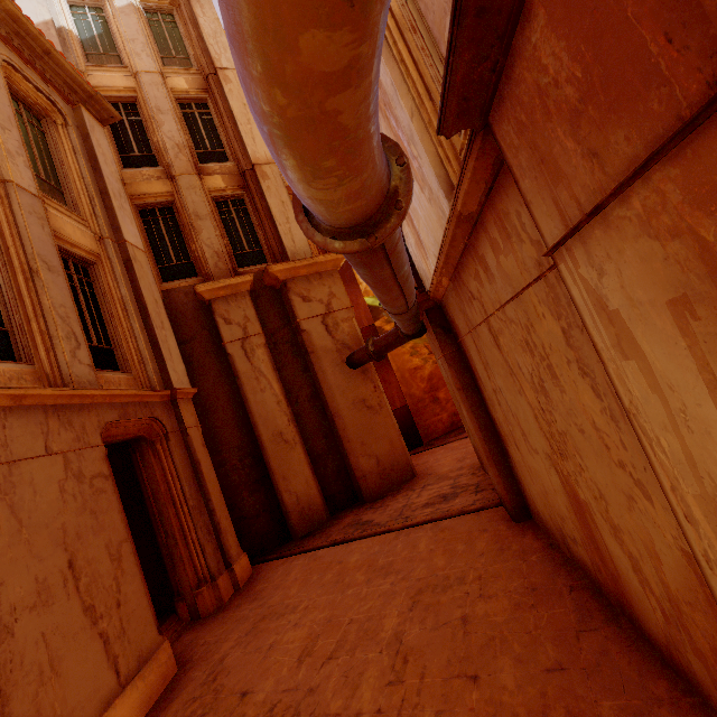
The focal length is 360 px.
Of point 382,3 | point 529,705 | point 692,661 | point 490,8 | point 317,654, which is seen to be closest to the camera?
point 382,3

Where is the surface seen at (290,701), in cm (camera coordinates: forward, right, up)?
(401, -76, -384)

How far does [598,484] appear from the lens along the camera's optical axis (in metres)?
2.78

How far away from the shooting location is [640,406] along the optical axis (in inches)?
58.5

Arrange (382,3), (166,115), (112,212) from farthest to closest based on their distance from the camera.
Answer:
(166,115) → (112,212) → (382,3)

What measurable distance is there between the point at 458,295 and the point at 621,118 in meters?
3.75

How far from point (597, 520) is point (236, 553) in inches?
304

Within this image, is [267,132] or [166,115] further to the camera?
[166,115]

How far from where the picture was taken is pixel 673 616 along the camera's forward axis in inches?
96.3

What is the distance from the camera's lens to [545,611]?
12.7ft

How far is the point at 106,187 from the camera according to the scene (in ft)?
29.0

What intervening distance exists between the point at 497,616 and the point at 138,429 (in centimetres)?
693

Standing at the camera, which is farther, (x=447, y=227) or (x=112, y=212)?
(x=112, y=212)

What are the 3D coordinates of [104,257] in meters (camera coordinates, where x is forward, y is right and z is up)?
(8.22, -5.82, 2.32)

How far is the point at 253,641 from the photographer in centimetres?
552

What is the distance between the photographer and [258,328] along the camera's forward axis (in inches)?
421

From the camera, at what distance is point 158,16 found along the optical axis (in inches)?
508

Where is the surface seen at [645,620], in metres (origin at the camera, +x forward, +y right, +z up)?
(2.95, 2.36, -2.15)

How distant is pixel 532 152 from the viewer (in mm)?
1509

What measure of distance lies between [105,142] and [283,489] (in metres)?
10.6

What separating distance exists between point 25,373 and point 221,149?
1028 centimetres

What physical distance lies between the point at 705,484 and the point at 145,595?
7.03m

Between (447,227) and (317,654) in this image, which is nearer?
(447,227)
